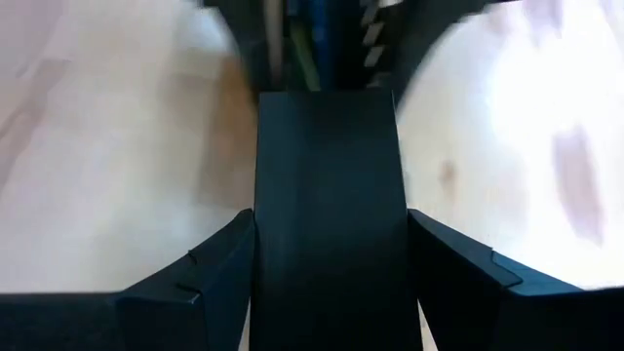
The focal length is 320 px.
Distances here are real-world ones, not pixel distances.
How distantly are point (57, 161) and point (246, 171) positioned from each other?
92 mm

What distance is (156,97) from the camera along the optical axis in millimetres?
171

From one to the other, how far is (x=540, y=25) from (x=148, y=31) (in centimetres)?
26.3

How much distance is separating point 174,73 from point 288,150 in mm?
110

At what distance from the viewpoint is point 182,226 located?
154 mm

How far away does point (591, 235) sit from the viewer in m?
0.18

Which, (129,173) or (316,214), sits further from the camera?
(129,173)

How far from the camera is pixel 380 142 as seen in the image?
0.11 meters

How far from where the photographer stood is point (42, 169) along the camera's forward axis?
15.2 cm

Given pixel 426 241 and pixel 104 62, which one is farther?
pixel 104 62

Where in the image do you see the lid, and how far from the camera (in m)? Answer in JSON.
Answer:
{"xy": [330, 214], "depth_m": 0.098}

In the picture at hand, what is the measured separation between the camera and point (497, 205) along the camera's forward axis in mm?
180

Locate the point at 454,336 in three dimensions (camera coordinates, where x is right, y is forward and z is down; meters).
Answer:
(0.034, 0.075, 0.039)

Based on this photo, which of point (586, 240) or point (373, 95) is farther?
point (586, 240)

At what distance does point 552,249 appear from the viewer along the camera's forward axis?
0.581ft

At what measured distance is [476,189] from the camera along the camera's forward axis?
18.1cm

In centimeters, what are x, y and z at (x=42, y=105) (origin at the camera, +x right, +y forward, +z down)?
(-13.8, 16.1, -3.6)

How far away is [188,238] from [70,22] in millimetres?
141
